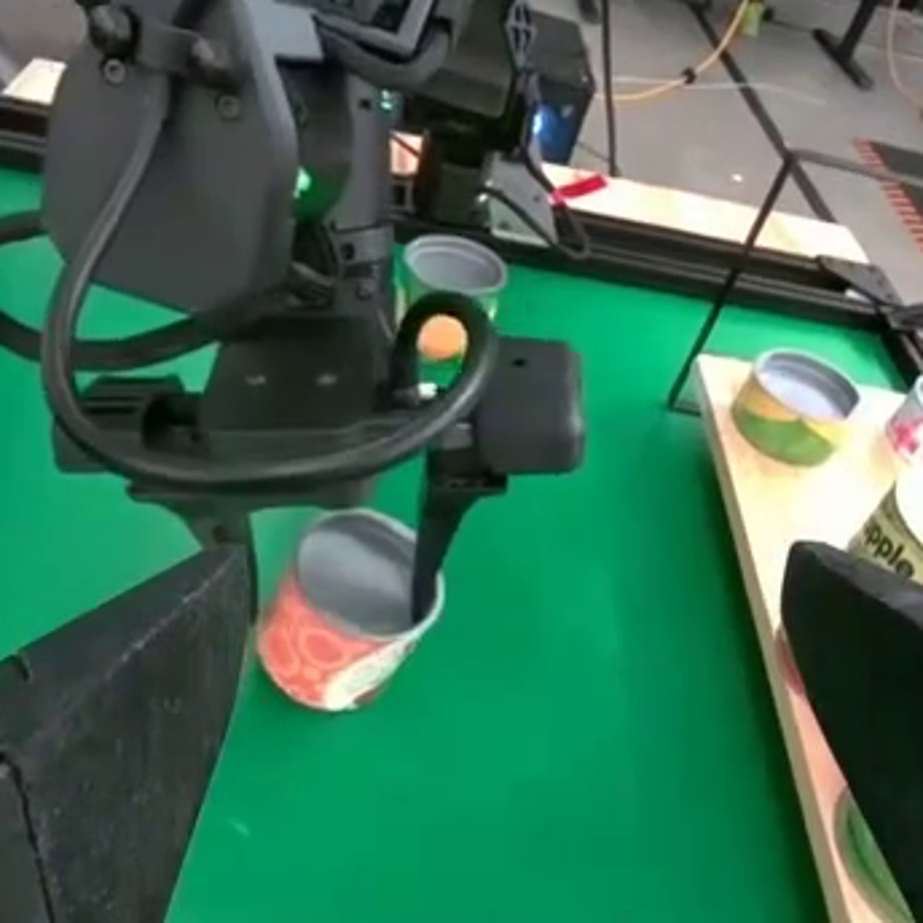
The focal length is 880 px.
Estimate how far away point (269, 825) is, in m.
0.339
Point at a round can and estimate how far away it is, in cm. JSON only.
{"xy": [339, 634], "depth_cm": 32.5}
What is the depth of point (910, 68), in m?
4.227
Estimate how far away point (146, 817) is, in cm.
7.8
